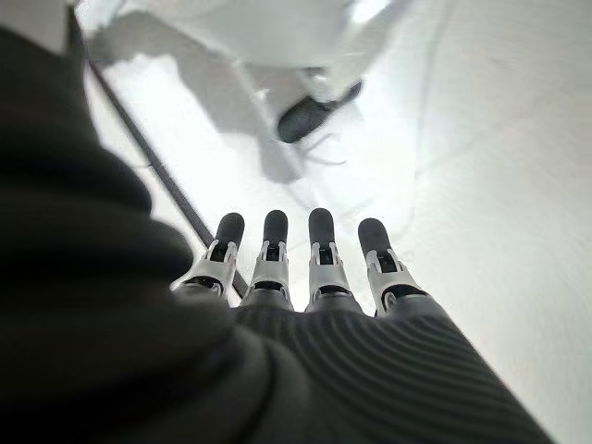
- How far off is the spot at pixel (450,92) from the spot at pixel (225,232) (inches)? Round it.
- 22 inches
- What's the depth to the spot at pixel (225,232) (inches)? Round it.
- 5 inches
- Need depth of the spot at pixel (411,67) from the camera. (Unit: inches) Round it.
- 19 inches
- how far is the spot at pixel (117,36) from the spot at pixel (411,67) in real life
(Unit: inches) Round it.
- 23 inches
